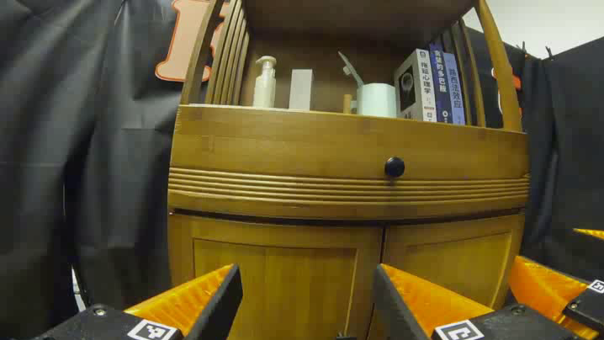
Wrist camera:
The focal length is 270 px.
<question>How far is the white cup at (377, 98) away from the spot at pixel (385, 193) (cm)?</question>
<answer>23.4 centimetres</answer>
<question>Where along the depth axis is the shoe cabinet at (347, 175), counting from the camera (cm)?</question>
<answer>30.6 centimetres</answer>
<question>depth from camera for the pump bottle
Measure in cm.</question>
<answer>53.7 centimetres</answer>
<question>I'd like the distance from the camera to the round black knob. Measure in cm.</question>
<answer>29.8 centimetres</answer>
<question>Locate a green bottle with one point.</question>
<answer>no green bottle visible</answer>
